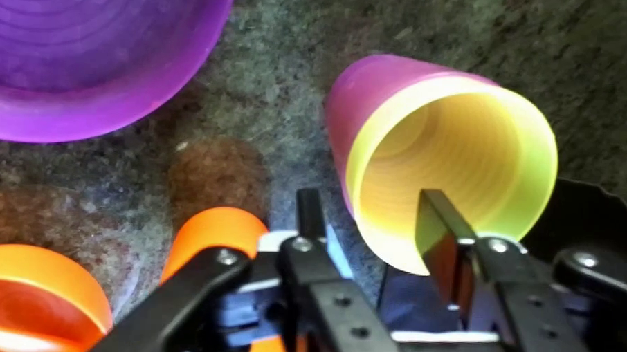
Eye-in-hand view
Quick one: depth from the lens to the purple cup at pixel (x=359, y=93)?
It's 217 millimeters away.

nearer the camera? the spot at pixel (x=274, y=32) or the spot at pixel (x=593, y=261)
The spot at pixel (x=593, y=261), it seems.

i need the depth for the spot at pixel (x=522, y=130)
Roughly 200 millimeters.

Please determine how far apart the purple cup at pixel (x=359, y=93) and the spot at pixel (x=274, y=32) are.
The distance is about 65 millimeters.

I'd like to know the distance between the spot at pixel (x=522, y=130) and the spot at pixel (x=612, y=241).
Close to 150 millimeters.

